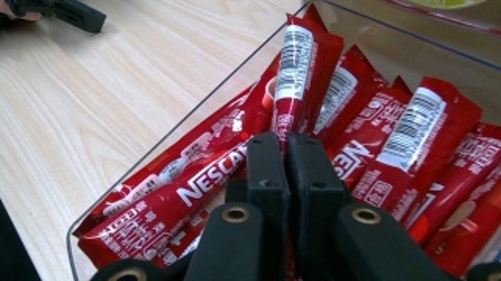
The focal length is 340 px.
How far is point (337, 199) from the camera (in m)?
0.073
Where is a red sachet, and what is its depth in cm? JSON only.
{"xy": [458, 241], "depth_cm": 10.0}
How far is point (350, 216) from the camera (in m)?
0.068
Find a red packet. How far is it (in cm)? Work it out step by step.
Pixel: (439, 116)
Endpoints: (391, 134), (444, 168)
Apparent span = √((444 − 391)² + (168 − 134)²) = 63 px
Actual span ≈ 2.1 cm
Depth = focal length × actual span / apparent span = 340 × 2.1 / 63 = 11.3 cm
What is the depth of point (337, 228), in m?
0.068
